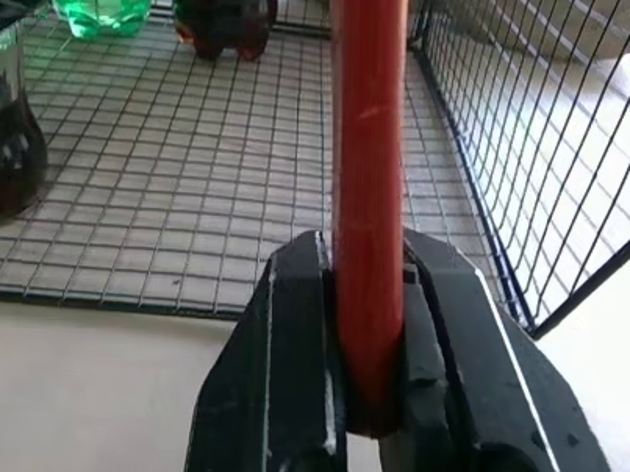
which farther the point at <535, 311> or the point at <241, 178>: the point at <241, 178>
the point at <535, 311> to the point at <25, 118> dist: 194 millimetres
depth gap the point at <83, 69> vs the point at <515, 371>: 262 millimetres
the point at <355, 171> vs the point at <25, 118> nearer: the point at <355, 171>
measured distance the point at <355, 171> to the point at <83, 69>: 306 millimetres
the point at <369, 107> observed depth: 62 millimetres
